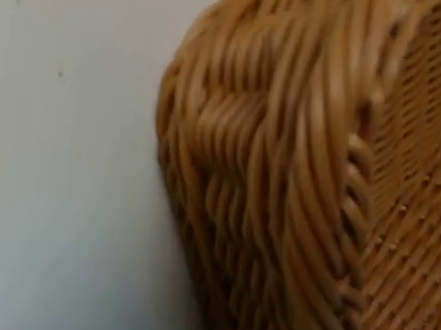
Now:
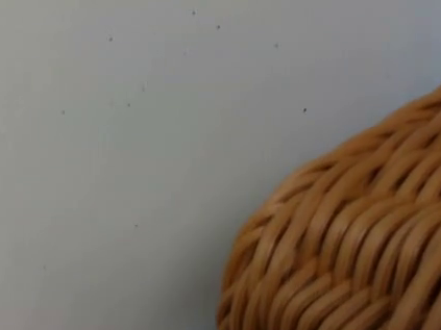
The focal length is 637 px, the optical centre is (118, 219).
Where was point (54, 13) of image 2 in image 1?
out of view
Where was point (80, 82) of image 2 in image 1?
out of view
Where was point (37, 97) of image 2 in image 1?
out of view
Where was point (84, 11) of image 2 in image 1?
out of view
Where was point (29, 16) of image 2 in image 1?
out of view
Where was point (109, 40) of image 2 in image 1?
out of view
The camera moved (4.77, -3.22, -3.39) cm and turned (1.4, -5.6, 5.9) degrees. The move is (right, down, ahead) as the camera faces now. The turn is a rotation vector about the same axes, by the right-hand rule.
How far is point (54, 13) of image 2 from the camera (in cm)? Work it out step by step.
In image 1: out of view, so can't triangulate
Depth by eye ~ 18.0 cm
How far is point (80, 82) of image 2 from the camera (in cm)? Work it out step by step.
In image 1: out of view, so can't triangulate
Depth by eye ~ 19.0 cm
